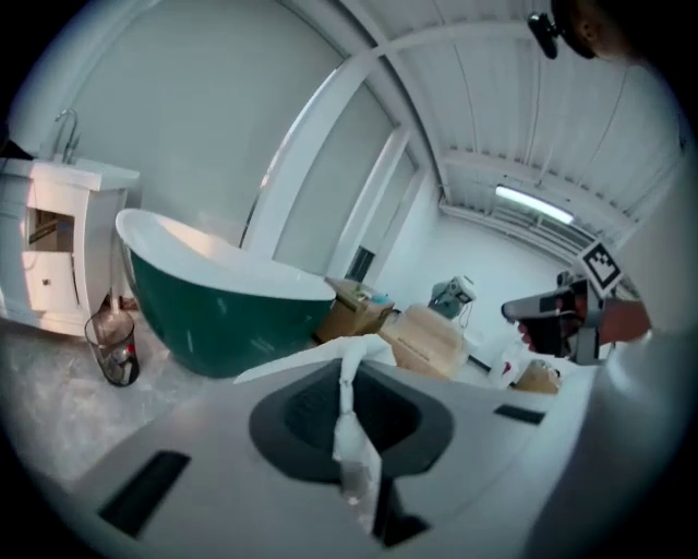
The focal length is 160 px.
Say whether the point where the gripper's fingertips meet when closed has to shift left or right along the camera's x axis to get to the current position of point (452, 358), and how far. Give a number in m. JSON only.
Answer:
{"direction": "right", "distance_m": 0.768}

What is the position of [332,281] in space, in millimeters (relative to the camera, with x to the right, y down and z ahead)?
(-122, 14, 1380)

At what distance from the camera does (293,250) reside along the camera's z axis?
152.4cm

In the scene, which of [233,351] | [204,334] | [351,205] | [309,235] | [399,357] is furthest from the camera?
[351,205]

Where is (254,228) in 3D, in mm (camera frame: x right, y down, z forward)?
(-673, -373, 1084)

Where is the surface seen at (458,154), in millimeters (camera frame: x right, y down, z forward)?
(1601, -1789, 1730)

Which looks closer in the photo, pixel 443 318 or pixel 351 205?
pixel 443 318

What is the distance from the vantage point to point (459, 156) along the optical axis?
5.660 feet

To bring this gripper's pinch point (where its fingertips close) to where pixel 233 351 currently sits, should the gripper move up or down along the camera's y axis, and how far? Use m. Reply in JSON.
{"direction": "down", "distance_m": 0.271}

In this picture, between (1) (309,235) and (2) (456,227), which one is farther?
(2) (456,227)

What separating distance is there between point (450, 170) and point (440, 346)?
271.9 centimetres

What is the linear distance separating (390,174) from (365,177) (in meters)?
0.297

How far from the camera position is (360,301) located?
3.930ft

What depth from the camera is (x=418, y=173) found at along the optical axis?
221.3cm

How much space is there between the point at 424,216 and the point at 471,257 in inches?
49.47

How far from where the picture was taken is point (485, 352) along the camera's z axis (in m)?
2.400

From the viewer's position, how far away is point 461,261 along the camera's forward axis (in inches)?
113.20

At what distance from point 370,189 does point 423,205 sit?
4.416ft

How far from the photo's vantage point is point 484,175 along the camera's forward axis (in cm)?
180.5

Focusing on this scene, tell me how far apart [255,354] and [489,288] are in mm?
3626

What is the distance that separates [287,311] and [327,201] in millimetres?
1214

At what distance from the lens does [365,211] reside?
1755 millimetres

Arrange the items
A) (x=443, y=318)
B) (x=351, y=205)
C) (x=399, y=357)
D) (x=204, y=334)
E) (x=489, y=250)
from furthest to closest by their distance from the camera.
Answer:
1. (x=489, y=250)
2. (x=351, y=205)
3. (x=443, y=318)
4. (x=399, y=357)
5. (x=204, y=334)

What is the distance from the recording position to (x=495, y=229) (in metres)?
2.466

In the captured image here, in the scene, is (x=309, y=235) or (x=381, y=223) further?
(x=381, y=223)

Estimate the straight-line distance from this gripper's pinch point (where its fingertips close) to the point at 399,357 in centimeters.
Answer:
102.9

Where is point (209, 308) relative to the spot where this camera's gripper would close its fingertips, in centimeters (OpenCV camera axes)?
(-45.0, 4.0, 32.7)
